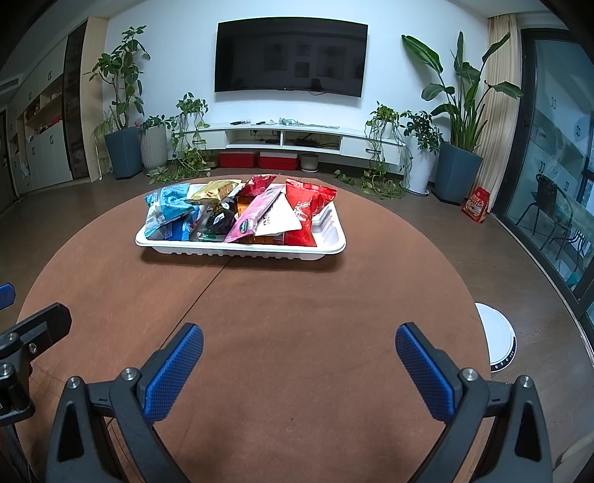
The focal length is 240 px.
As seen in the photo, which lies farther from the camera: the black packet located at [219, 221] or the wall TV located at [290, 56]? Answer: I'd go with the wall TV.
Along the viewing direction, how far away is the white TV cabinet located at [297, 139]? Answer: 2.25 metres or so.
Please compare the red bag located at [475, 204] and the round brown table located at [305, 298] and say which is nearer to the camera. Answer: The round brown table sits closer.
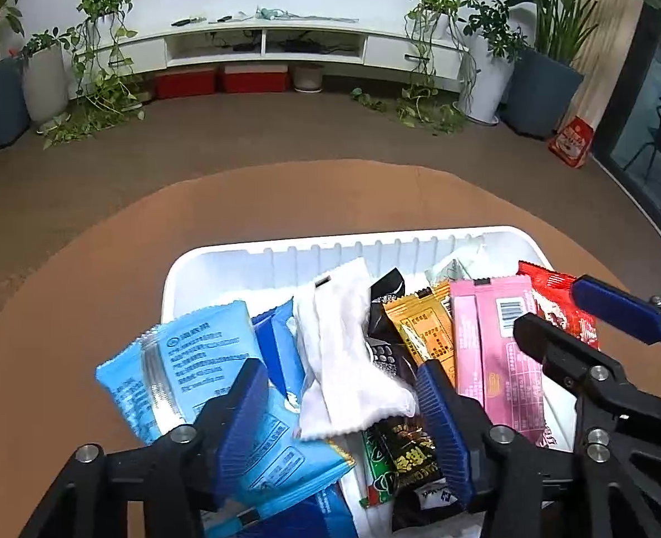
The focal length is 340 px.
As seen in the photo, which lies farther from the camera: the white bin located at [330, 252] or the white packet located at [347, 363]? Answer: I'd go with the white bin.
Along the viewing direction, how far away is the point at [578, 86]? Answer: 1.76 metres or so.
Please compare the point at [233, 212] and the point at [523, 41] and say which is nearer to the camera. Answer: The point at [233, 212] sits closer.
